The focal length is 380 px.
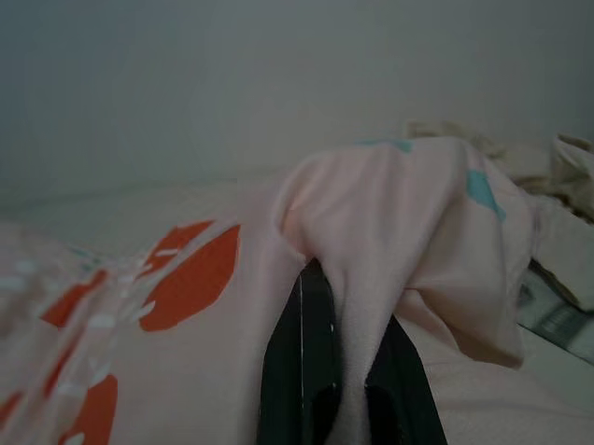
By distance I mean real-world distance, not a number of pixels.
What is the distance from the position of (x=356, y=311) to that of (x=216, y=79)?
2.870ft

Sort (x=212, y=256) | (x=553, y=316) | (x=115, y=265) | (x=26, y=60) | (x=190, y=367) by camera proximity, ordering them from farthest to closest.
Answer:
(x=26, y=60), (x=553, y=316), (x=115, y=265), (x=212, y=256), (x=190, y=367)

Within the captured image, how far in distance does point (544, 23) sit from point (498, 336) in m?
1.018

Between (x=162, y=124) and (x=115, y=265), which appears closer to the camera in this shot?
(x=115, y=265)

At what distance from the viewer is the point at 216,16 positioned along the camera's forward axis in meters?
0.821

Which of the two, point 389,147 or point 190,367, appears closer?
point 190,367

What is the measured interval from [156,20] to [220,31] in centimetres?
14.0

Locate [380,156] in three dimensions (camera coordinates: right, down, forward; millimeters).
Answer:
(32, -25, 142)

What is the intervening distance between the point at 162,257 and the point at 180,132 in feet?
2.386

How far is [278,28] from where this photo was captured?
0.839 m

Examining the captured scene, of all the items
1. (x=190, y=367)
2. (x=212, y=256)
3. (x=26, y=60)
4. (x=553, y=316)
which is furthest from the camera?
(x=26, y=60)

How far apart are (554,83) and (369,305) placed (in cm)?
109.2

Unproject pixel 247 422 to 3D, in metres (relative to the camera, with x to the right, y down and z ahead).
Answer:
(-0.010, 0.041, 0.077)

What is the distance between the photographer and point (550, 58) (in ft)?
2.911

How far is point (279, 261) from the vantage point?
11.0cm

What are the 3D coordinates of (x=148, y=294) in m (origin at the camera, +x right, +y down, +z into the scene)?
(-0.069, 0.034, 0.177)

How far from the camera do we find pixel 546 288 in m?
0.510

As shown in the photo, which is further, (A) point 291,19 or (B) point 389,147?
(A) point 291,19

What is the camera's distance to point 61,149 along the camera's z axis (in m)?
0.882

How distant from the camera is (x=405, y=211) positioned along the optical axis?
0.114 metres

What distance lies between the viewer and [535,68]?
89.4 centimetres

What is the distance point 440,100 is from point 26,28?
0.945 m

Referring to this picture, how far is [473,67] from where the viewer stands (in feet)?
2.909
